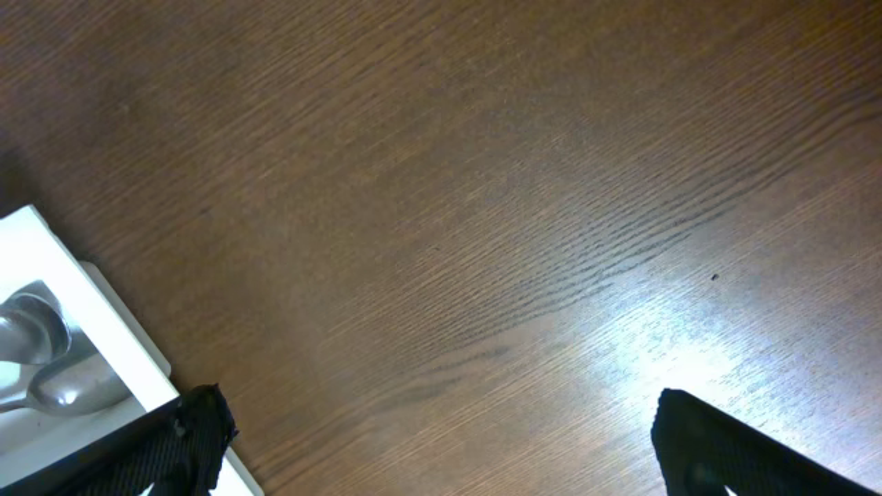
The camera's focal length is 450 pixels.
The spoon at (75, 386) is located 25.8 centimeters from the end effector's fingertips.
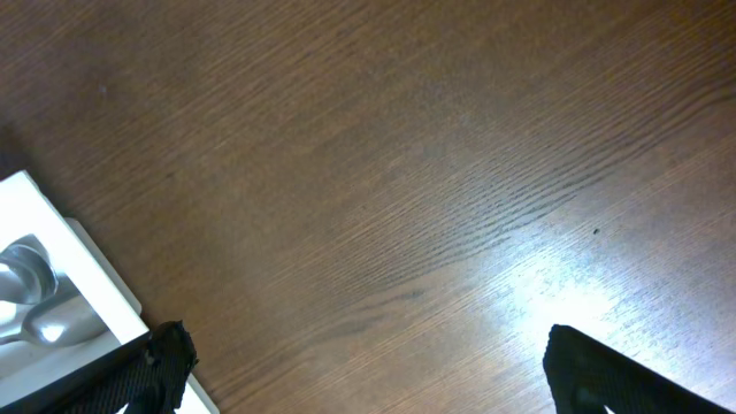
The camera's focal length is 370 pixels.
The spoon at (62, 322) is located 25.8 centimeters from the end effector's fingertips.
